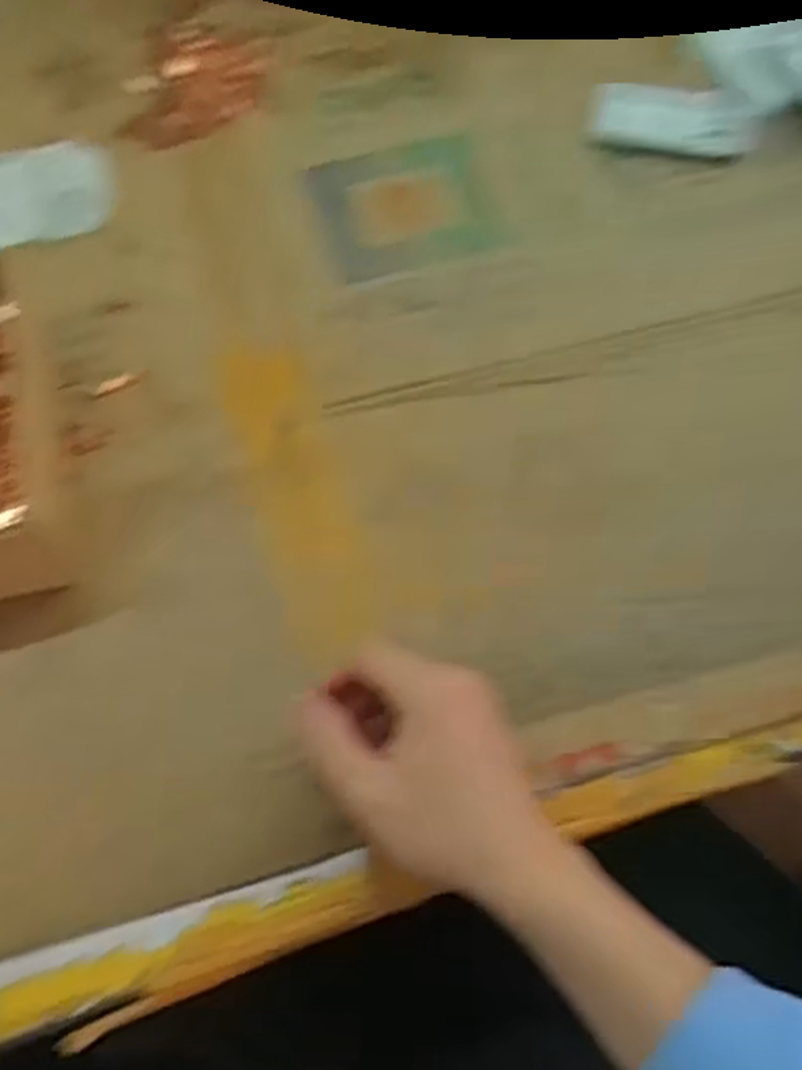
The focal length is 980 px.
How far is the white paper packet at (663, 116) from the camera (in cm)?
60.7
